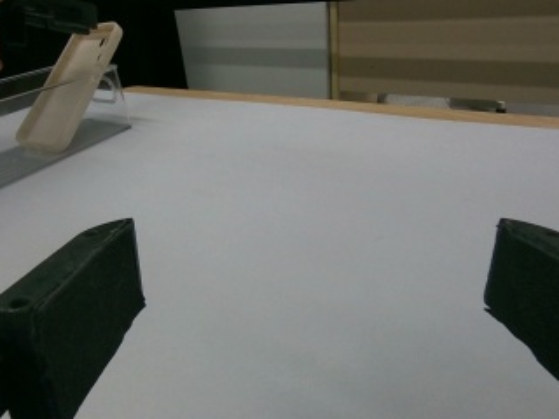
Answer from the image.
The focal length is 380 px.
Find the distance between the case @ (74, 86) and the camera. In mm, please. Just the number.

395

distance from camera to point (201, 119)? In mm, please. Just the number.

468

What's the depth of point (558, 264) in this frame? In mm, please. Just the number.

73

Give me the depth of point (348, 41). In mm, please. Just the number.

1436

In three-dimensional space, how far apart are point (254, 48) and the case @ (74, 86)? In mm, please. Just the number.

1328

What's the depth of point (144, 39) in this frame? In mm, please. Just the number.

1321

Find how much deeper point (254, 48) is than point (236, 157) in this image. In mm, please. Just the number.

1233

